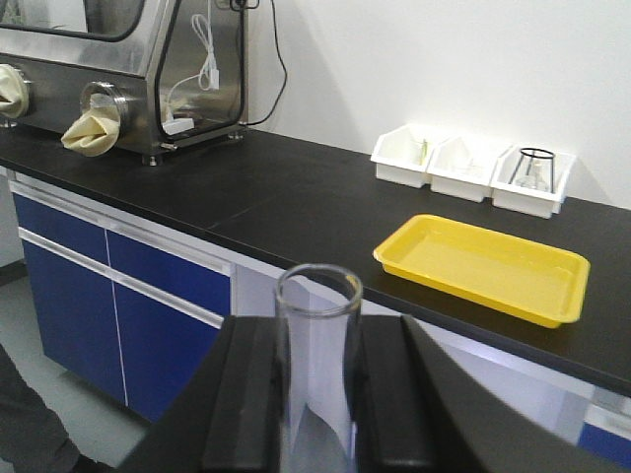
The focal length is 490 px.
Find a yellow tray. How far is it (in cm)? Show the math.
Location: (533, 281)
Edge pixels: (393, 234), (582, 297)
Apparent size = √((582 - 393)² + (297 - 234)²) = 199 px
Actual size ≈ 33.6 cm
Depth = focal length · actual size / apparent size = 490 · 33.6 / 199 = 82.7 cm
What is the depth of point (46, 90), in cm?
147.1
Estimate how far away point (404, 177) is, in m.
1.329
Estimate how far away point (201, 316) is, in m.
1.147
